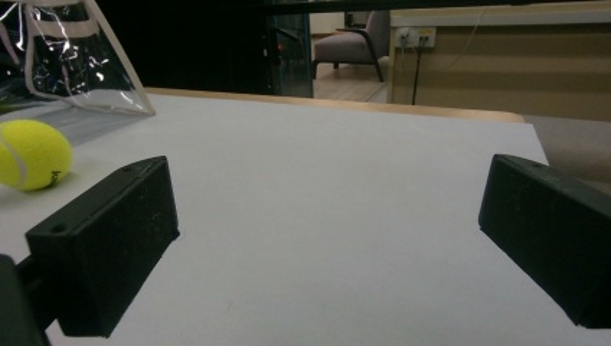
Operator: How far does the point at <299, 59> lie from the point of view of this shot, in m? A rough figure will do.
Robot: about 1.93 meters
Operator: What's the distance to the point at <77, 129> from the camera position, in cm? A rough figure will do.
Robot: about 47 centimeters
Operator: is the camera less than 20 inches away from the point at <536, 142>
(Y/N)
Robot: Y
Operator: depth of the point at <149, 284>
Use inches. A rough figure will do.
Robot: about 8 inches
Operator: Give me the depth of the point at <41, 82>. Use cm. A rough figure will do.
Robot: about 49 centimeters
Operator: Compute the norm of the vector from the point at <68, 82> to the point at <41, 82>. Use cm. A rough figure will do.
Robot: about 4 centimeters
